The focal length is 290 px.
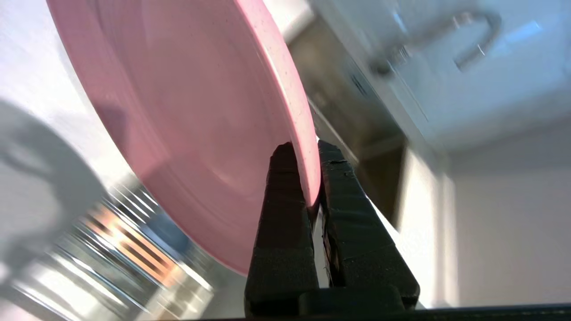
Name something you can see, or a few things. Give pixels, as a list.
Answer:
- salmon-pink plate (187, 111)

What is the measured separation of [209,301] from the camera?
0.560 m

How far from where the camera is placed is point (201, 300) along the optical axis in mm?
559
